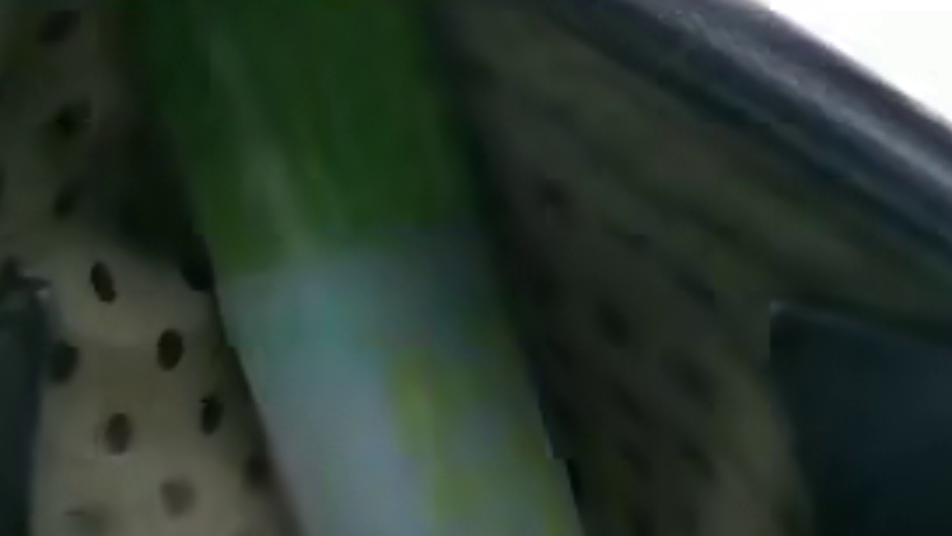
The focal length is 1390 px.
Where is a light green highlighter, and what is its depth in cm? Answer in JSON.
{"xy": [278, 19], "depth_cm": 11.2}
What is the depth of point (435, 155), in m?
0.12
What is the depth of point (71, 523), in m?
0.11
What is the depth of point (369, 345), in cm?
11.9
